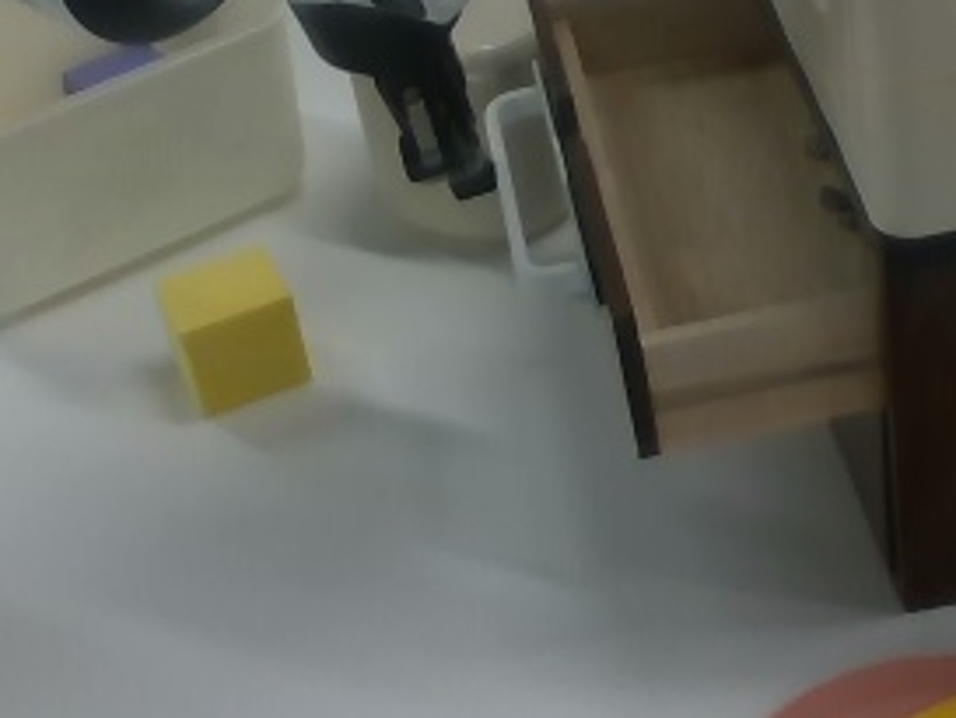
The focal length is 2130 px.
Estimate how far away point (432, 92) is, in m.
0.943
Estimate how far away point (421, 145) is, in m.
0.946
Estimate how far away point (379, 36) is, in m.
0.914
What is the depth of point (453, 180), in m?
1.025
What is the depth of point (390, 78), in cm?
93.4
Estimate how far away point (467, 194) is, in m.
1.034
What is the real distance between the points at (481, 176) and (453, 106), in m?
0.051
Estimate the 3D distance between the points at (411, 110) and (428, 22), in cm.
4.6
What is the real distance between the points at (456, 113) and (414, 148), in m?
0.037
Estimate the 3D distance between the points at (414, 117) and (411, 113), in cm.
0.2
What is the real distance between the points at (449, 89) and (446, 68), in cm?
1.4
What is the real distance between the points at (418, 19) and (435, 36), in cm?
1.6
